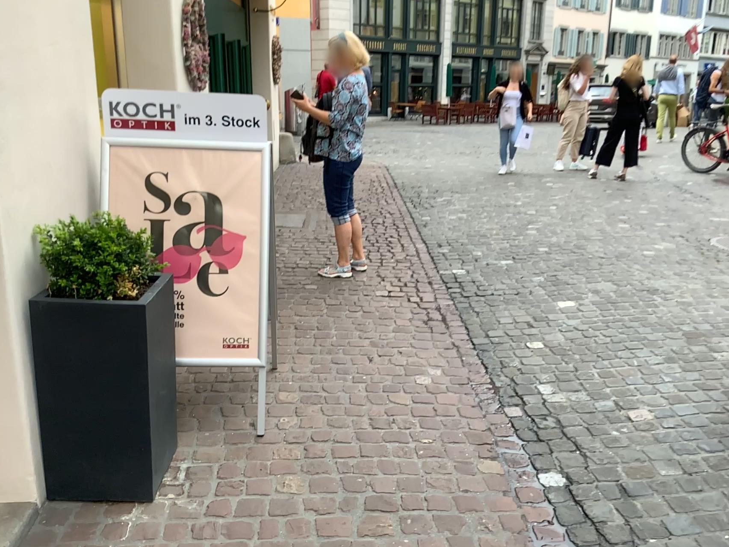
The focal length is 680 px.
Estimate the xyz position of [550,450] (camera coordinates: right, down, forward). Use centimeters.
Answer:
(74, 70, 271)

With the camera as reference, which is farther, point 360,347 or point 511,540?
point 360,347

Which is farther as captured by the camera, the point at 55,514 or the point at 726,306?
the point at 726,306

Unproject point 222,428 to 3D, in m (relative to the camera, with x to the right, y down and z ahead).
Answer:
(-0.58, 0.63, 2.79)

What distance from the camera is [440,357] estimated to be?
11.8 ft

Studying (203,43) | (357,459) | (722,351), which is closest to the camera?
(357,459)

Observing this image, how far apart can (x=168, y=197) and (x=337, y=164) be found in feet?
7.01

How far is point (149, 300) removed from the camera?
2.20 meters

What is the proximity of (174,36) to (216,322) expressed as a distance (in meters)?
2.29

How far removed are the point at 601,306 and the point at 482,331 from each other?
889 millimetres

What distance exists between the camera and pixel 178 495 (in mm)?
2339

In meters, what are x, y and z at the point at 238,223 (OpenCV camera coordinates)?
(-0.50, -0.20, 2.73)

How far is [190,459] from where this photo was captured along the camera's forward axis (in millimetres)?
2548

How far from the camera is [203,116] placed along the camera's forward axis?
2703 millimetres

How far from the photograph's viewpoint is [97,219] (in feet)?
7.67

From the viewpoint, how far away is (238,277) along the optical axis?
8.94 feet

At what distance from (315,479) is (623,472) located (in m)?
1.14

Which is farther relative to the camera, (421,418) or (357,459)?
(421,418)

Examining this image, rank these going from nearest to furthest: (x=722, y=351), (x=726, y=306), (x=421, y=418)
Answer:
1. (x=421, y=418)
2. (x=722, y=351)
3. (x=726, y=306)

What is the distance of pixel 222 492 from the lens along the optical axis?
2.36 metres

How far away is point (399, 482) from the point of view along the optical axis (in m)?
2.47

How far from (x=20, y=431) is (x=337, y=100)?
308 cm

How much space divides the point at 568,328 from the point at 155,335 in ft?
8.31
